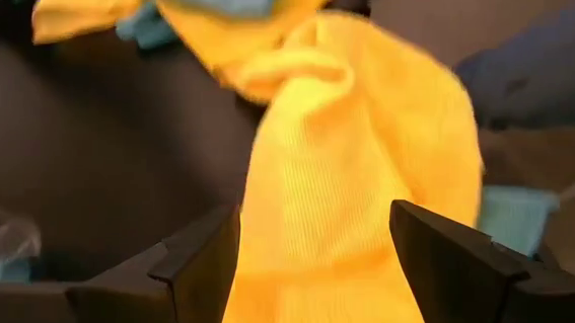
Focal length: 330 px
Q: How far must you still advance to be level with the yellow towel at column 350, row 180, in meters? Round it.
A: approx. 0.07 m
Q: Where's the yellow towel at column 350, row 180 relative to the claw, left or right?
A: right
